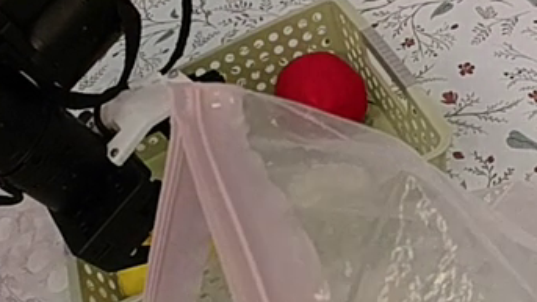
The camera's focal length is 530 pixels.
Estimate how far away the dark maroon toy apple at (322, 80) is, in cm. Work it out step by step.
True size ≈ 7.0 cm
Opposite edges: (286, 68), (366, 95)
Size in the image = sqrt((366 - 286)^2 + (95 - 68)^2) = 84 px
Distance = focal length * true size / size in the image = 530 * 7.0 / 84 = 44.2 cm
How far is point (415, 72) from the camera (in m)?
0.493
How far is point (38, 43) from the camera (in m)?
0.240
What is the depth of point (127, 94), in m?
0.333
